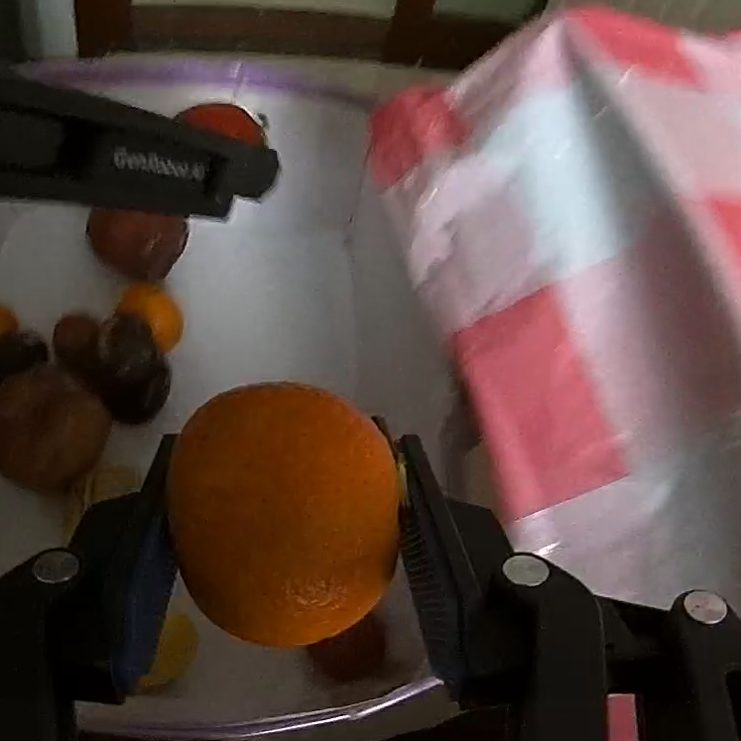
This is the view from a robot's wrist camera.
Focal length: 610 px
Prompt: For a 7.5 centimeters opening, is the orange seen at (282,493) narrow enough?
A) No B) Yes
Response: B)

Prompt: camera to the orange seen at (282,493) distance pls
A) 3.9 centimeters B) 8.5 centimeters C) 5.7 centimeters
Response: B)

